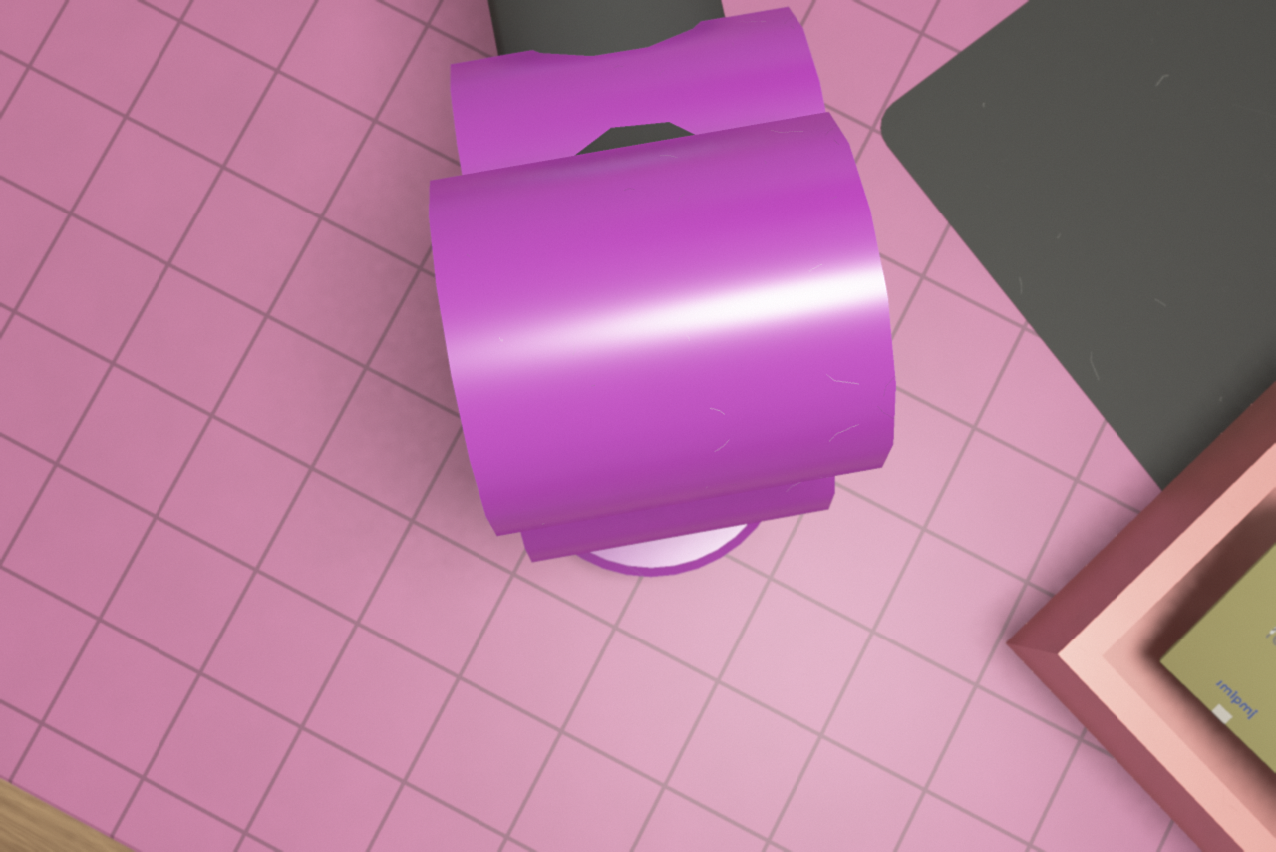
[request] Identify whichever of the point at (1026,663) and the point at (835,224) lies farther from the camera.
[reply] The point at (1026,663)
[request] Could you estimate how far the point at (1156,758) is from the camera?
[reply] 52.1 cm
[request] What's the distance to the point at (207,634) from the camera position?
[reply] 59.9 cm
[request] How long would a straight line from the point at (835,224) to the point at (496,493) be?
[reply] 9.5 cm
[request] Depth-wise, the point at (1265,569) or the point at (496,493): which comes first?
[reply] The point at (496,493)
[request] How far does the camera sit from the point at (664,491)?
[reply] 32.2 cm
